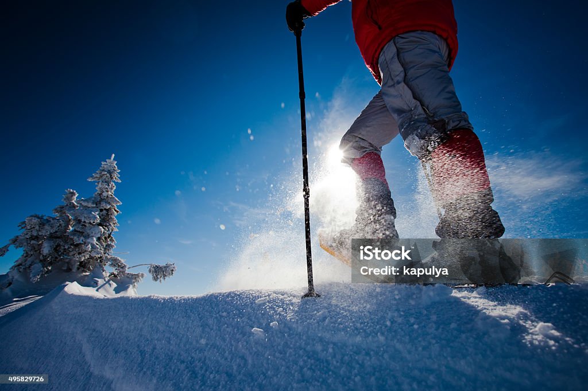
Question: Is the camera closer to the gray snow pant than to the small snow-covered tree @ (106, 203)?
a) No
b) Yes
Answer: b

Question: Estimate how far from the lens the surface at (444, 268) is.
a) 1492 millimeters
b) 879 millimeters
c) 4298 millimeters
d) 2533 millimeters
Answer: b

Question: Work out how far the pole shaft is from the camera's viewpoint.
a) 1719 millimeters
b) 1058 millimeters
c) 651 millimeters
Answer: b

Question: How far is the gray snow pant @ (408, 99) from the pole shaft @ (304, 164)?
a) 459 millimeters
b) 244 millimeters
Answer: a

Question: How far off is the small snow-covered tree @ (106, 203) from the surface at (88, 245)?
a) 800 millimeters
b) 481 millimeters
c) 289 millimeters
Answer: a

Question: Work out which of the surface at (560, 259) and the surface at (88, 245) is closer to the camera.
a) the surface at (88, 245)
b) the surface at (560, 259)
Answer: b

